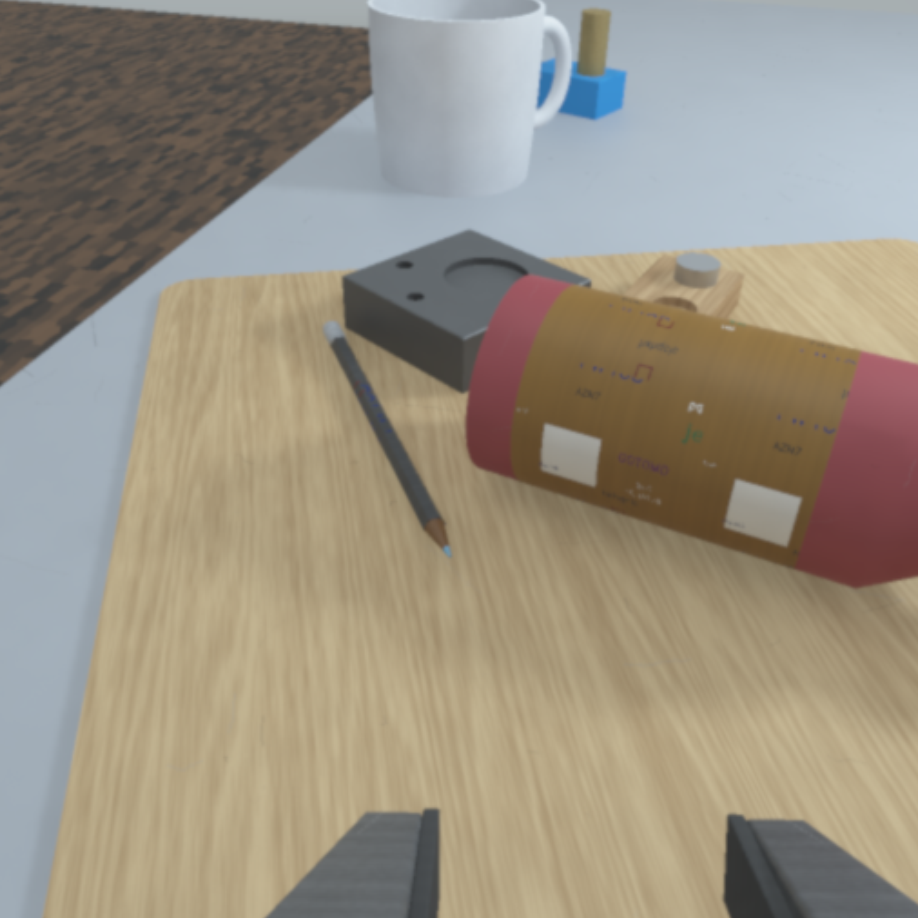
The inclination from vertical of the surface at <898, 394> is 74°.
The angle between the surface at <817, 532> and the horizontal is 88°.
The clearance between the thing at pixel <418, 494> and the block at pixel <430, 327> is 0.6 centimetres.
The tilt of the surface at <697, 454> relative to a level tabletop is 71°.
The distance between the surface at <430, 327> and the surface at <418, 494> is 8.3 centimetres.
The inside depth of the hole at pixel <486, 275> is 0.3 centimetres.
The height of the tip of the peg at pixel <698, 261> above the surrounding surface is 0.8 centimetres.
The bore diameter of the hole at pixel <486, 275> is 3.6 centimetres.
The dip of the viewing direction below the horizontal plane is 37°.
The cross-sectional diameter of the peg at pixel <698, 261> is 1.9 centimetres.
